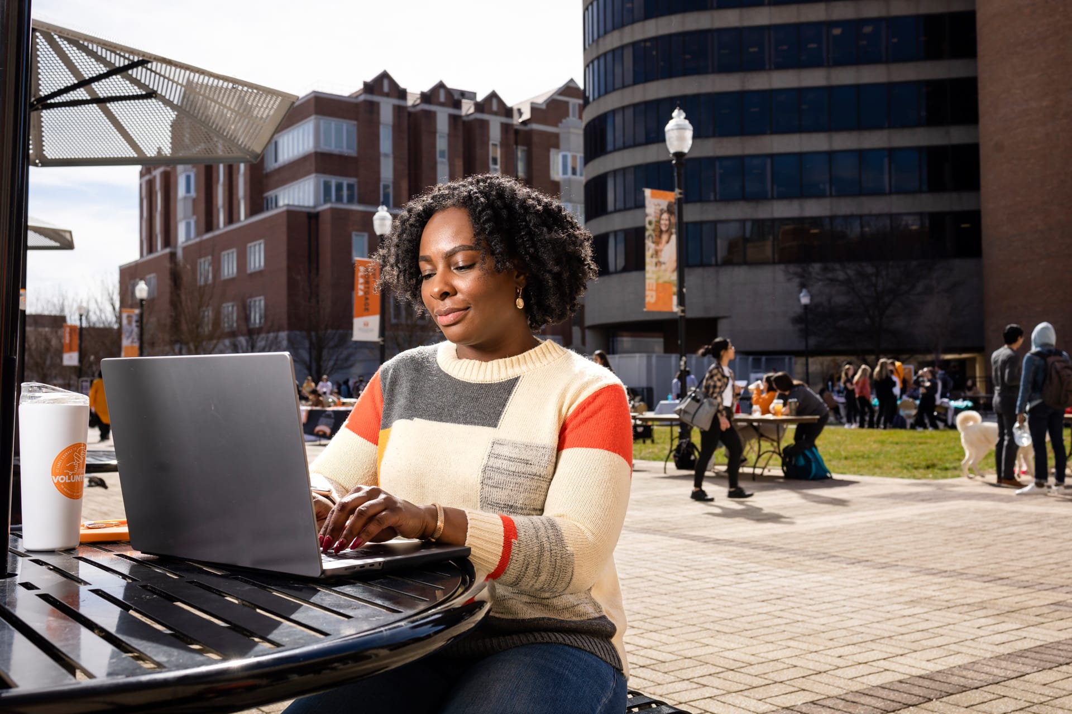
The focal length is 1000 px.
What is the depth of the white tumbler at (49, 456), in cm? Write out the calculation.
Endpoints: (54, 386), (54, 550)
Physical span ≈ 34.4 cm
Apparent span = 550 - 386 = 164 px
Distance from the camera = focal length · physical span / apparent span = 1000 · 34.4 / 164 = 209.8 cm
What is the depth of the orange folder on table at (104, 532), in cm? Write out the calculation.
Endpoints: (80, 532), (128, 530)
Physical span ≈ 11.3 cm
Apparent span = √((128 - 80)² + (532 - 530)²) = 48 px
Distance from the camera = focal length · physical span / apparent span = 1000 · 11.3 / 48 = 235.4 cm
